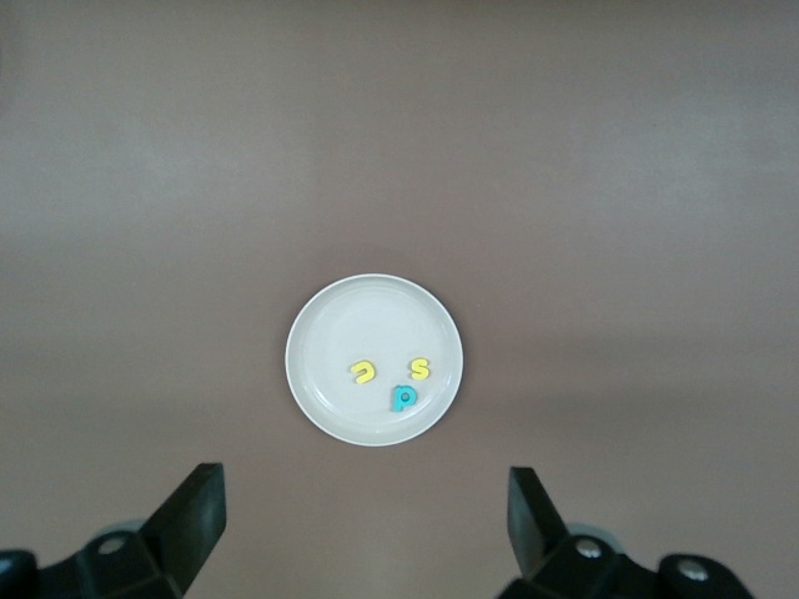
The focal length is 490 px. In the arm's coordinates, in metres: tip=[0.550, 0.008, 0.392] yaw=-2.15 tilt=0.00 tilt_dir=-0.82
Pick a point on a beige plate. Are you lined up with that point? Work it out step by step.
Beige plate: pixel (338, 325)
Spot straight below the gripper: (389, 315)
Gap right in the picture ≈ -0.058 m
Gap up in the picture ≈ -0.010 m
Picture right, in the arm's axes = (cos(yaw), sin(yaw)) = (cos(-2.15), sin(-2.15)) = (-0.547, -0.837)
Picture up, in the arm's axes = (-sin(yaw), cos(yaw)) = (0.837, -0.547)
Move = gap right × picture right + gap up × picture up = -0.058 × (-0.547, -0.837) + (-0.010) × (0.837, -0.547) = (0.023, 0.054) m
Goal = tip + move = (0.550, 0.008) + (0.023, 0.054) = (0.573, 0.062) m
Distance to move = √(0.023² + 0.054²) = 0.059 m
Lined up (within 0.02 m)? 0.059 ≥ 0.02, so no
